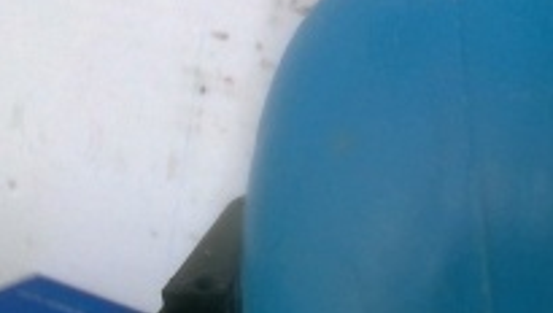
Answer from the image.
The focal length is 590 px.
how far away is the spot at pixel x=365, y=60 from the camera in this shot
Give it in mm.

80

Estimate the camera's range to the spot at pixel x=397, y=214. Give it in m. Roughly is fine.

0.07

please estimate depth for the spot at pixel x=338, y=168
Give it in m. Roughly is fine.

0.07

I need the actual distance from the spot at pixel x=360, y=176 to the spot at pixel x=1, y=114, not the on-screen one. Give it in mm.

378

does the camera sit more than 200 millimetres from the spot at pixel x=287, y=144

nope

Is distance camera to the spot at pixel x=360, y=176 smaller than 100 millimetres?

yep

